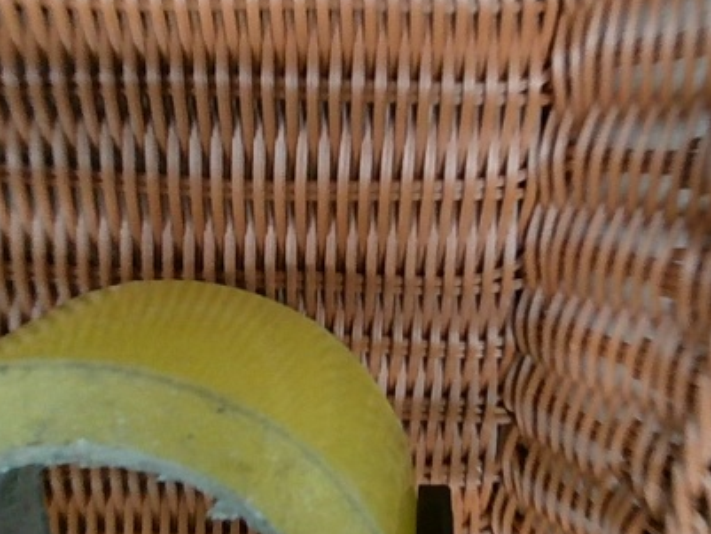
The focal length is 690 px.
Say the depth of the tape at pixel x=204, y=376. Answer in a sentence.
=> The tape at pixel x=204, y=376 sits 11.0 centimetres from the camera.
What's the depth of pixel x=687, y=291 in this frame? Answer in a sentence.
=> In this image, the depth of pixel x=687, y=291 is roughly 12.9 centimetres.
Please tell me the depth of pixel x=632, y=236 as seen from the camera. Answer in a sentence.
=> The photo places pixel x=632, y=236 at a depth of 14.3 centimetres.
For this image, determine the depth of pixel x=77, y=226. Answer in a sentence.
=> The distance from the camera to pixel x=77, y=226 comes out to 17.5 centimetres.
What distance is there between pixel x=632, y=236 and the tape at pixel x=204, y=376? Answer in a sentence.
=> Between pixel x=632, y=236 and the tape at pixel x=204, y=376, the distance is 9.2 centimetres.
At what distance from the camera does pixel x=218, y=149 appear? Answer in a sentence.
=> The range from the camera to pixel x=218, y=149 is 16.8 centimetres.
